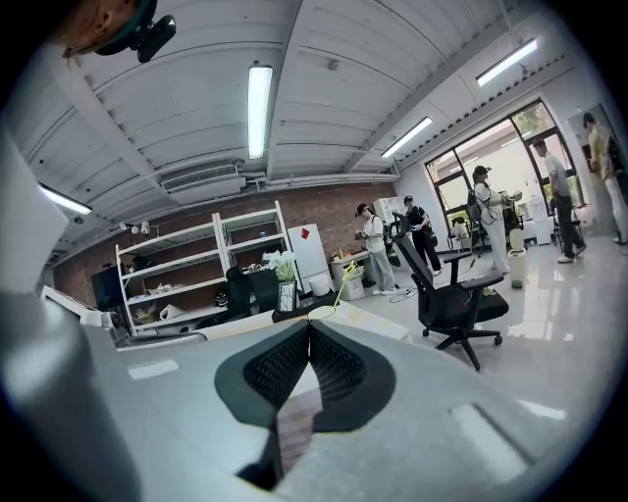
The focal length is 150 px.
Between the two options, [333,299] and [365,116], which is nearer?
[333,299]

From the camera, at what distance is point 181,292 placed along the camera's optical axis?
208.2cm

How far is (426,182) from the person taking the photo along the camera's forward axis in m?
3.192

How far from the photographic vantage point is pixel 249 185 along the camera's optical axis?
8.707 feet

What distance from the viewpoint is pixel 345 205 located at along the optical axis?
11.225ft

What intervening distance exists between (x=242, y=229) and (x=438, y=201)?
4.721 m

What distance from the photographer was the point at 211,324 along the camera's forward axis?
1894 mm

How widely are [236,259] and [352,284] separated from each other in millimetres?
2142

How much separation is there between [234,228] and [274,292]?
1547mm

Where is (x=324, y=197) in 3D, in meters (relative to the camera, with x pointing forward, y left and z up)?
(3.285, -0.274, 1.163)

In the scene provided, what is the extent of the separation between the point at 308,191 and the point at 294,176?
1.683 feet

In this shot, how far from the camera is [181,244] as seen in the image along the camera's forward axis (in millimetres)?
2211

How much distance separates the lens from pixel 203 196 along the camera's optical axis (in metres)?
2.274

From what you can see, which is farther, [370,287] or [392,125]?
[370,287]

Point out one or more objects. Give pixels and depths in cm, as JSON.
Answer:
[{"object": "cup", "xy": [320, 285], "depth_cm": 72.2}]

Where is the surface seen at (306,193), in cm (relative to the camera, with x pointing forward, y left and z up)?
(317.0, 12.7, 121.3)

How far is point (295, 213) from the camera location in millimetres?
3036

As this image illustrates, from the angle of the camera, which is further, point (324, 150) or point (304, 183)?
point (304, 183)
